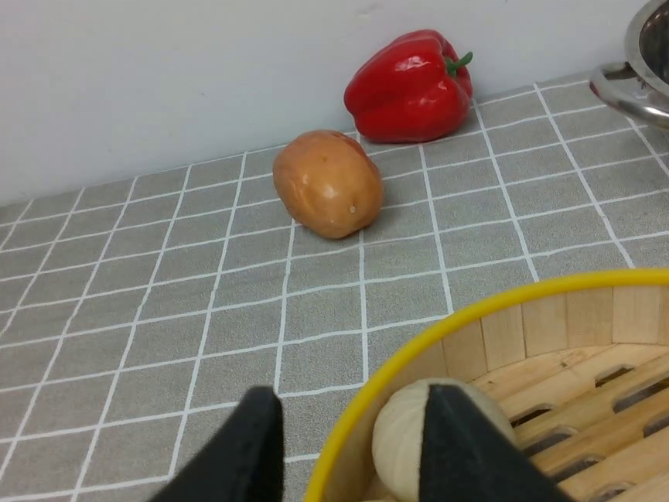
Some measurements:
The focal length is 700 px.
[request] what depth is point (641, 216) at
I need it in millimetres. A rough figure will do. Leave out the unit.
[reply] 380
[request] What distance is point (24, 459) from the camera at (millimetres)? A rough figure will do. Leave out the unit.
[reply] 341
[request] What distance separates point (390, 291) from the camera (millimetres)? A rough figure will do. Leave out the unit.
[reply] 379
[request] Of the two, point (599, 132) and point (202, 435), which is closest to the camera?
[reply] point (202, 435)
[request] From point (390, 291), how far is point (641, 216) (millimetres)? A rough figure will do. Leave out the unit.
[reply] 142
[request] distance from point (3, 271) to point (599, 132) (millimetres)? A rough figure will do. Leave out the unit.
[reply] 418
